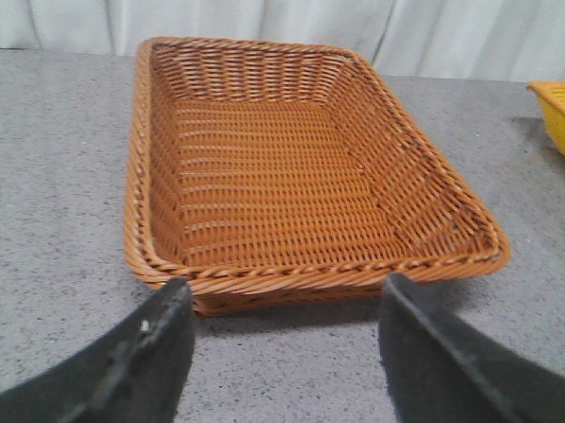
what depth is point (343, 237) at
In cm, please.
About 36.7 cm.
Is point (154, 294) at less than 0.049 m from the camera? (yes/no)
No.
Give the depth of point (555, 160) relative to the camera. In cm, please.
About 54.7 cm.
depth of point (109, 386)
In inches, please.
About 2.5 in.
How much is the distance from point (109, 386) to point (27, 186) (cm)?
About 35.5 cm.
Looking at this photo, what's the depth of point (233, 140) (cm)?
About 44.6 cm.
